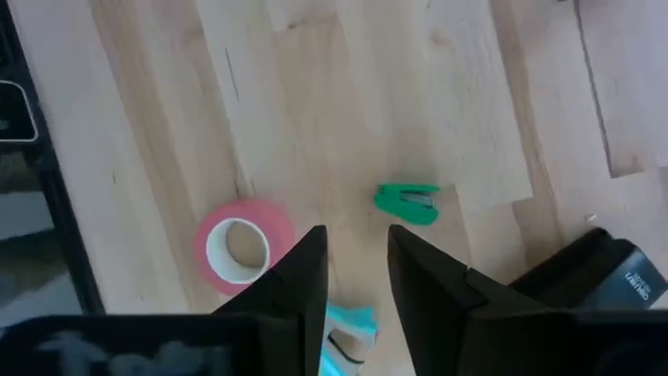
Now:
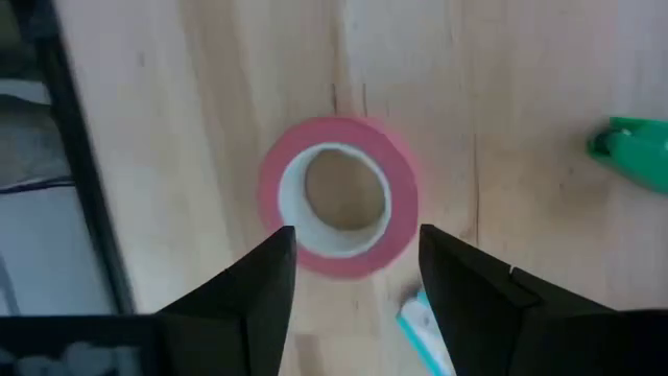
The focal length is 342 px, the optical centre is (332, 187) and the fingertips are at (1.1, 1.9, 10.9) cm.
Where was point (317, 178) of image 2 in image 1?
[232, 237]
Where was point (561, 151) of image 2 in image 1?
[362, 203]
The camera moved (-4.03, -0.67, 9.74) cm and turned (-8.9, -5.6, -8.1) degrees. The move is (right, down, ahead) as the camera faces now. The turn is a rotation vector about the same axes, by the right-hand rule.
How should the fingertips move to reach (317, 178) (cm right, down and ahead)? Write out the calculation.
Same point in image 1: (232, 237)
Lens distortion: small
Corrected for the turn = (232, 237) rotated by (8.9, 5.6, 8.1) degrees = (266, 171)
Disparity in x = 266 - 317 = -51 px
Pixels from centre = 266 - 332 = -66 px
Depth = (focal length · move right - pixels from centre · move ahead) / disparity = (342 · (-4.03) - (-66) · 9.74) / (-51) = (-1378.26 - (-642.84)) / (-51) = -735.42 / (-51) = 14.4 cm
Right of the camera = (x - centre x) · depth / focal length = (317 - 332) · 14.4 / 342 = -0.6 cm
Down from the camera = (y - centre y) · depth / focal length = (178 - 187) · 14.4 / 342 = -0.4 cm
Offset = (right, down, depth) - fingertips = (-0.6, -0.4, 14.4) - (1.1, 1.9, 10.9) = (-1.7, -2.3, 3.5) cm
Between the fingers? no
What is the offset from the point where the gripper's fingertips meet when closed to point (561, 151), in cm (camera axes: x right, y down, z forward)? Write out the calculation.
Same point in image 1: (362, 203)
Lens distortion: small
Corrected for the turn = (362, 203) rotated by (8.9, 5.6, 8.1) degrees = (397, 156)
Disparity in x = 397 - 561 = -164 px
Pixels from centre = 397 - 332 = 65 px
Depth = (focal length · move right - pixels from centre · move ahead) / disparity = (342 · (-4.03) - 65 · 9.74) / (-164) = (-1378.26 - 633.1) / (-164) = -2011.36 / (-164) = 12.3 cm
Right of the camera = (x - centre x) · depth / focal length = (561 - 332) · 12.3 / 342 = 8.2 cm
Down from the camera = (y - centre y) · depth / focal length = (151 - 187) · 12.3 / 342 = -1.3 cm
Offset = (right, down, depth) - fingertips = (8.2, -1.3, 12.3) - (1.1, 1.9, 10.9) = (7.1, -3.2, 1.4) cm
Between the fingers? no
